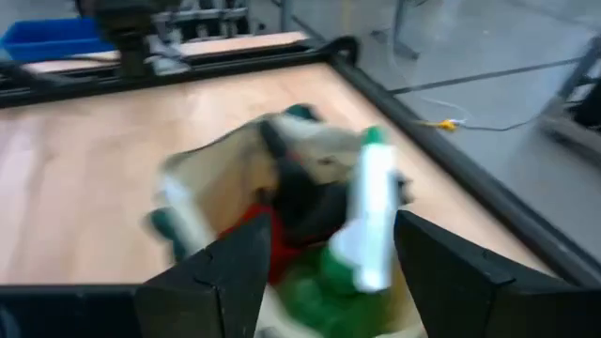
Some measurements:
> Estimate how far from the lens the bag seen at (281, 207) is.
I'd estimate 229mm.
> I need to know which of the spot at (373, 36) and the spot at (269, 151) is farther from the camera.
The more distant is the spot at (373, 36).
> Need to know if the spot at (398, 78) is further from the camera than the spot at (446, 291).
yep
